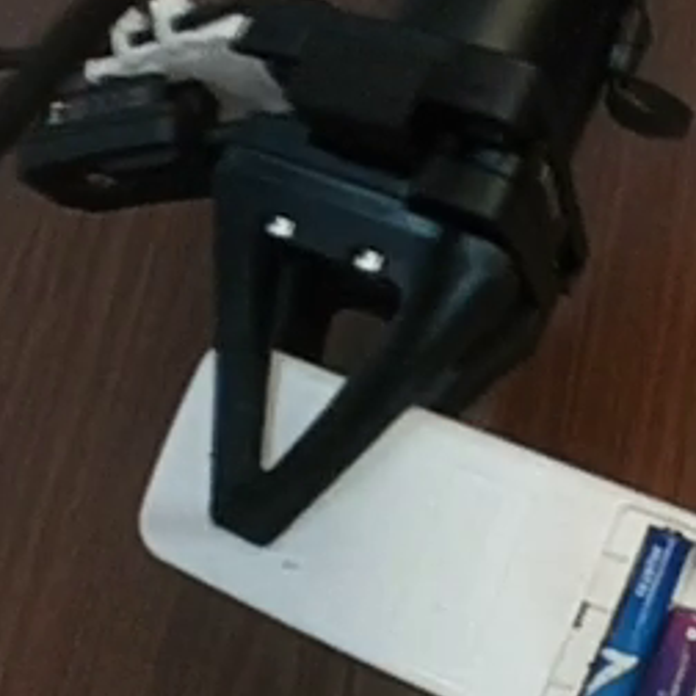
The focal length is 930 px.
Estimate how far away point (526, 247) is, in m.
0.18
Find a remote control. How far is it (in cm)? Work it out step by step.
Pixel: (410, 542)
Edges: (402, 680), (501, 440)
Span in pixels = √((501 - 402)² + (680 - 440)²) = 260 px
Actual span ≈ 5.3 cm
Depth = focal length × actual span / span in pixels = 930 × 5.3 / 260 = 19.0 cm
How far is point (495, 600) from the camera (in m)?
0.18
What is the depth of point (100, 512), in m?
0.40
